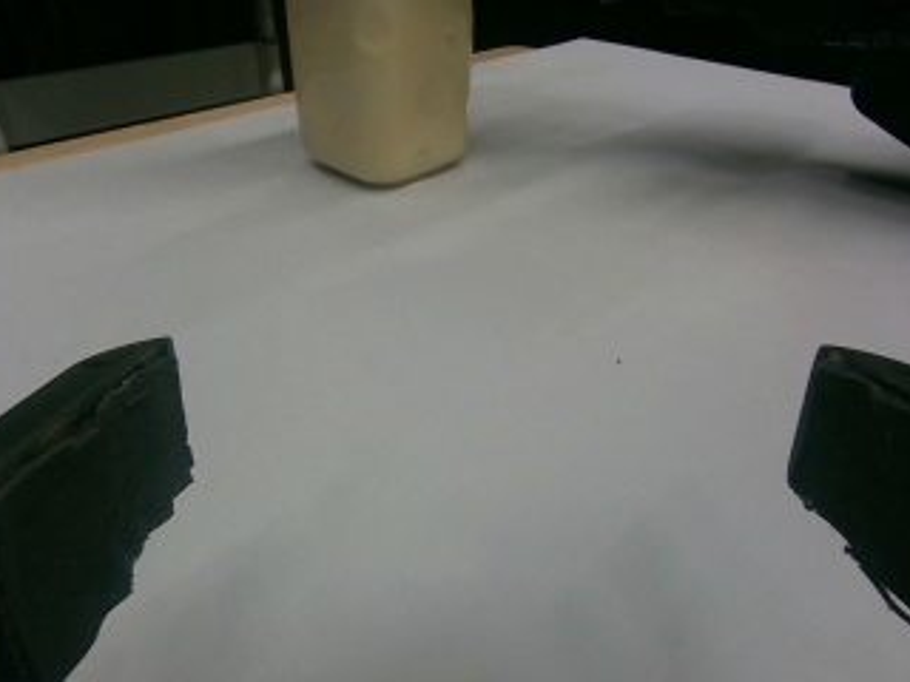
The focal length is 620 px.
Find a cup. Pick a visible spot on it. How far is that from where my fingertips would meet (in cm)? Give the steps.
Where the fingertips would meet: pixel (482, 382), depth ≈ 11.4 cm
Cup: pixel (385, 86), depth ≈ 32.4 cm
Forward = object depth − fingertip depth = 32.4 − 11.4 = 21.0 cm
Right of the fingertips ≈ -3.3 cm
Down from the fingertips ≈ -14.2 cm
Straight-line distance = √(forward² + right² + down²) = √(21.0² + (-3.3)² + (-14.2)²) = 25.6 cm
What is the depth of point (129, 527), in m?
0.076
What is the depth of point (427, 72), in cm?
33.3
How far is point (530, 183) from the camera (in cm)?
37.3
